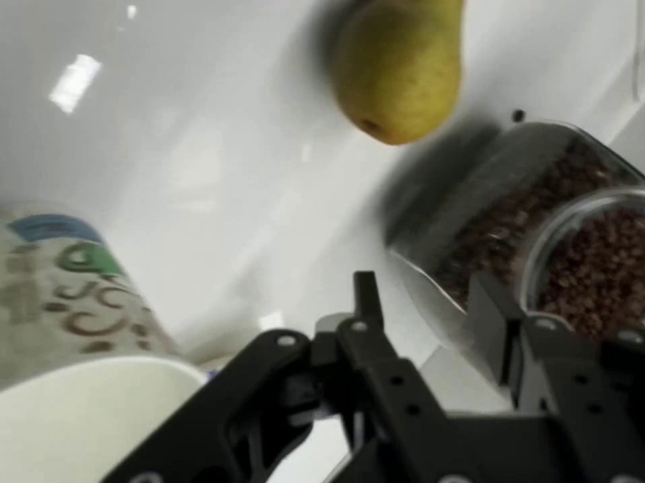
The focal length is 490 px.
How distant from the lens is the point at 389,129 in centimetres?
23.2

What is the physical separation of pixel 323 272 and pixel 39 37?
0.717 feet

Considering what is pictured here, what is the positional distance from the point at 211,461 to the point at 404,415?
3.4 centimetres

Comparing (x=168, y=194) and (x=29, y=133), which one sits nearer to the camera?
(x=29, y=133)

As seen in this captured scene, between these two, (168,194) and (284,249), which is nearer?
(168,194)

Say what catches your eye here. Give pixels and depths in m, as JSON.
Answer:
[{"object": "jar", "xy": [489, 190], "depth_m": 0.295}]

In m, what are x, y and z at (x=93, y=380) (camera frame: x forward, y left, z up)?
(0.160, 0.073, -0.045)

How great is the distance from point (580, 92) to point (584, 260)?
0.520 feet

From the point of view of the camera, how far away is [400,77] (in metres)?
0.215

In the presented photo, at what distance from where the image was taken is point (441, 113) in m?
0.236

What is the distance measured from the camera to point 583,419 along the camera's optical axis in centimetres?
8.4

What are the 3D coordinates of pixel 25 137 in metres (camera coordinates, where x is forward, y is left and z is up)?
(0.208, 0.122, 0.043)

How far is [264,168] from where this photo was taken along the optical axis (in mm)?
277

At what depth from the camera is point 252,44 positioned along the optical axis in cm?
23.5

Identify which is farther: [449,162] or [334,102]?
[449,162]

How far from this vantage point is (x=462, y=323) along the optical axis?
0.288 metres

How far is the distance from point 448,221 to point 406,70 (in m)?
0.115

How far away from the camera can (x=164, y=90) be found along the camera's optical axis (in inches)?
8.88
